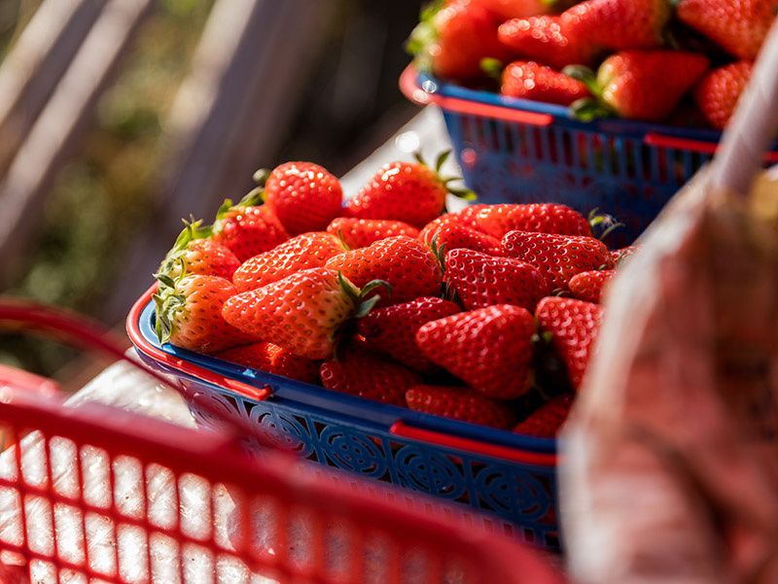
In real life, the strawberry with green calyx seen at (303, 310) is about 0.056 metres long.
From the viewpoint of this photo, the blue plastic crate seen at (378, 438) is 0.509 metres away.
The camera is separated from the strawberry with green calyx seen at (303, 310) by 0.525 metres.
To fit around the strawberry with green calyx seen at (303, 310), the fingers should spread 0.030 metres.
